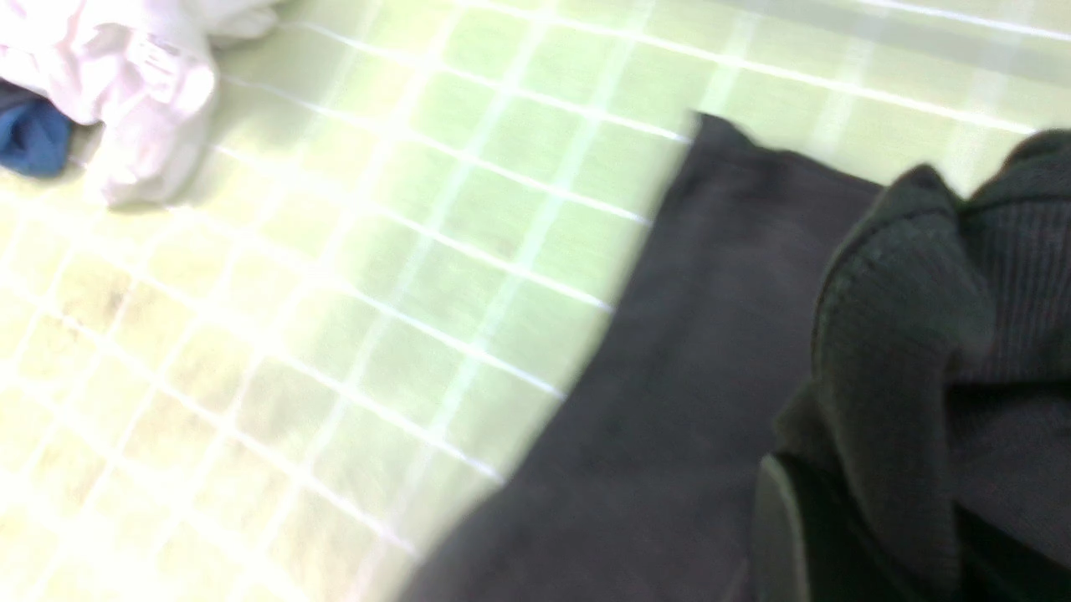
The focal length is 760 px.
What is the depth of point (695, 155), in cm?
31.9
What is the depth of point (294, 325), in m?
0.363
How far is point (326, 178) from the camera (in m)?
0.386
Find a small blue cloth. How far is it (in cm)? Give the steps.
Position in the image: (34, 138)
Endpoints: (36, 94), (36, 177)
Apparent span = 177 − 94 = 83 px
Actual span ≈ 4.8 cm
Distance = focal length × actual span ÷ apparent span = 760 × 4.8 ÷ 83 = 44.0 cm
